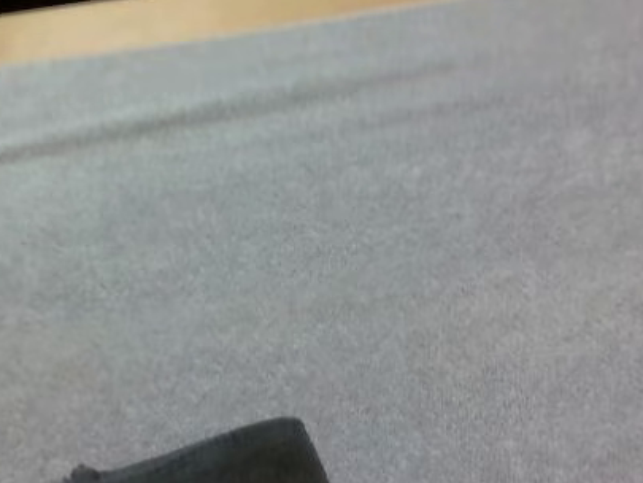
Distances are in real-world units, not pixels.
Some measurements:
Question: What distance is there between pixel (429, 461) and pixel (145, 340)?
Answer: Just about 146 millimetres.

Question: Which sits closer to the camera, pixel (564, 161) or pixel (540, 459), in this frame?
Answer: Pixel (540, 459), I think.

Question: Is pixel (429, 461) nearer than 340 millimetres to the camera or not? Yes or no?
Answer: No

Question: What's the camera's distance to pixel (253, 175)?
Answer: 505 millimetres, roughly.

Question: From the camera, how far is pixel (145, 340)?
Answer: Close to 461 millimetres.

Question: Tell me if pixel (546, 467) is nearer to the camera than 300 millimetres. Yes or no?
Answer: No

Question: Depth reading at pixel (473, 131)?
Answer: About 515 millimetres.

